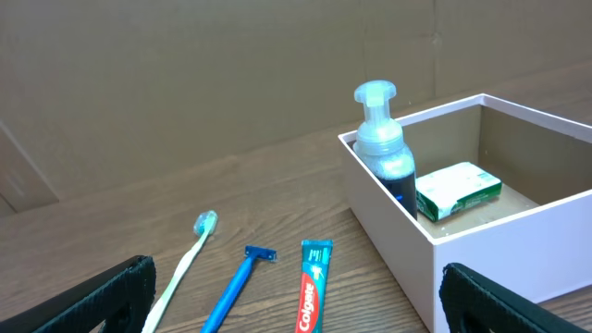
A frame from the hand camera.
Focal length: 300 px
In the pointing direction, the distance still to close between the jaws and the box at [519, 237] is 3.3in.
For the fingertips to be even with the bottle, the arm must advance 7.0in.
Lining my fingers up with the toothbrush at [204, 226] takes a sideways move of 5.0in to the left.
The straight-line distance between the gripper tips and the teal toothpaste tube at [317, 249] is 9.6in.
The sideways correction needed to align the end effector with the bottle is 3.0in to the right.
To bring the tool in line with the box at [519, 237], nudge it right.
Along where the gripper points, the separation between its tips and the toothbrush at [204, 226] is 10.3in.
